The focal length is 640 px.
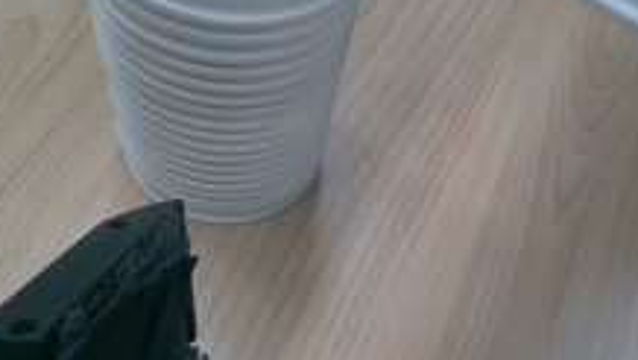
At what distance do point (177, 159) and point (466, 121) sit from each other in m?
0.128

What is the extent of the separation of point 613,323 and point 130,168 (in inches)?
7.25

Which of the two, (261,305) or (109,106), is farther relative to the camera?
(109,106)

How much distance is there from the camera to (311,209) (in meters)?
0.235

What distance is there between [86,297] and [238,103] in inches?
4.21

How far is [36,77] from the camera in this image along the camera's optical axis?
0.250m

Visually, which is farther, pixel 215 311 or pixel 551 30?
pixel 551 30

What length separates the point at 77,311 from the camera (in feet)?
0.233

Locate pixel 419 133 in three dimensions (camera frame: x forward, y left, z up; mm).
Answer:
(261, -42, 19)

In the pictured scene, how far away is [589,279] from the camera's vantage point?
23.4 cm

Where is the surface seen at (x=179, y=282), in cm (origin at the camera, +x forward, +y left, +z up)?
(8.9, 1.9, -1.4)

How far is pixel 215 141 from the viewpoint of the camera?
18.9 centimetres

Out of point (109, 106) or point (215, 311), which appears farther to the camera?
point (109, 106)

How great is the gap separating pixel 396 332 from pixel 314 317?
0.093ft

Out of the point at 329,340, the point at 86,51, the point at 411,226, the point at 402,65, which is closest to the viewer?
the point at 329,340

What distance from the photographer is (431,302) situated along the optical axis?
0.220m

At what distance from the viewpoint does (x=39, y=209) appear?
0.221m

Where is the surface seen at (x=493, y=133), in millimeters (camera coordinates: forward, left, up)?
(267, -74, 20)

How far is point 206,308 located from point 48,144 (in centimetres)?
8.3

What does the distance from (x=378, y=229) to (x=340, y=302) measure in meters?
0.033

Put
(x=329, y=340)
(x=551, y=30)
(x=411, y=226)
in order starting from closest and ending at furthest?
(x=329, y=340), (x=411, y=226), (x=551, y=30)

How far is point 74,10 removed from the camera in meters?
0.271

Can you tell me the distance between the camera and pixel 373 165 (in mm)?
249
